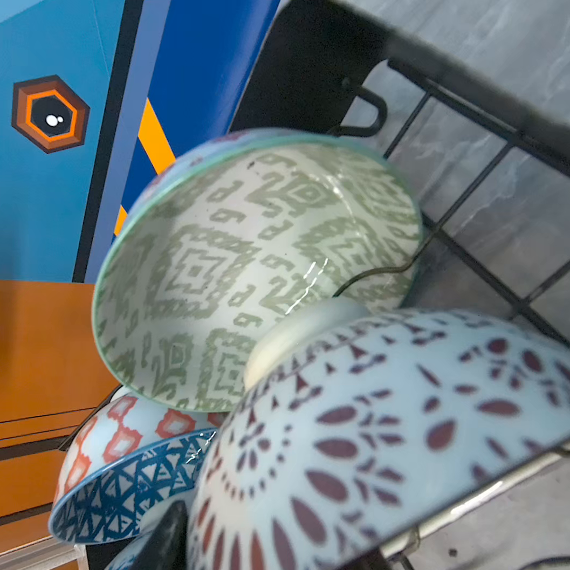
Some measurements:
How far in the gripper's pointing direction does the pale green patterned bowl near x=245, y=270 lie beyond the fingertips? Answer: The pale green patterned bowl near x=245, y=270: 102 mm.
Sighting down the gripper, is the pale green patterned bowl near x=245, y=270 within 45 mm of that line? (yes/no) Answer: Yes.
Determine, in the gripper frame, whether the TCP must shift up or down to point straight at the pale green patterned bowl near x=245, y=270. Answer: It's up in the gripper's frame.
